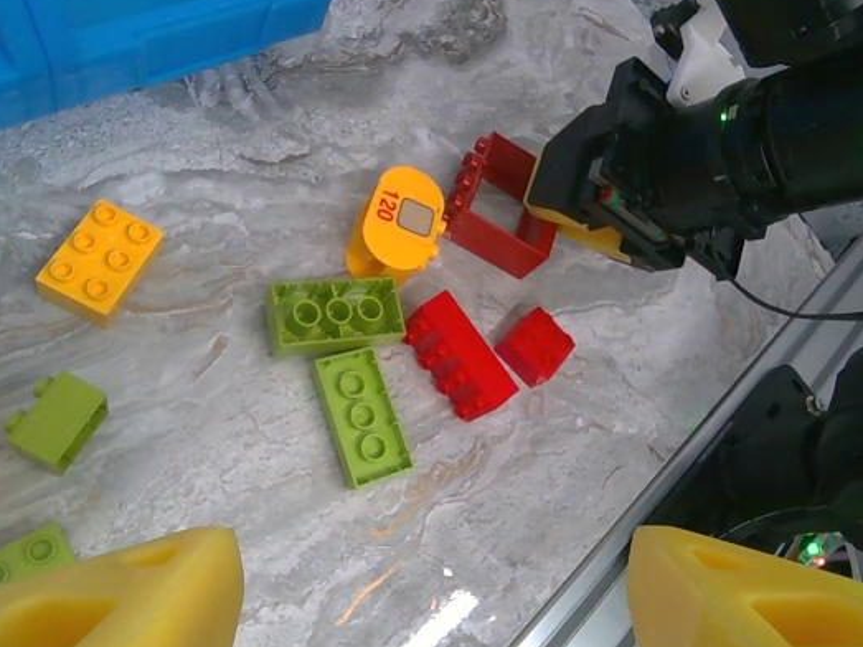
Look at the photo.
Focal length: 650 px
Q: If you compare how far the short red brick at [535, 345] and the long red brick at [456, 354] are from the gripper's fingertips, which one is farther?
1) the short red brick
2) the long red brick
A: 1)
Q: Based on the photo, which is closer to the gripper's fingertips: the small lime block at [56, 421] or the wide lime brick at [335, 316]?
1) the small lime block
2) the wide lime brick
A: 1)
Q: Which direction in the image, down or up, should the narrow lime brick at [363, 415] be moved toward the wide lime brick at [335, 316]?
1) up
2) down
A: 1)
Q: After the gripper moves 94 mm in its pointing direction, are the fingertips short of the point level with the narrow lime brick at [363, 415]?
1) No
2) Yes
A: 2)
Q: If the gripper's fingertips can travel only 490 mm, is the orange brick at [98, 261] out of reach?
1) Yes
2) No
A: 2)
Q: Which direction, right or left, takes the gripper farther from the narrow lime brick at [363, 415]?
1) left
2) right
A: 2)
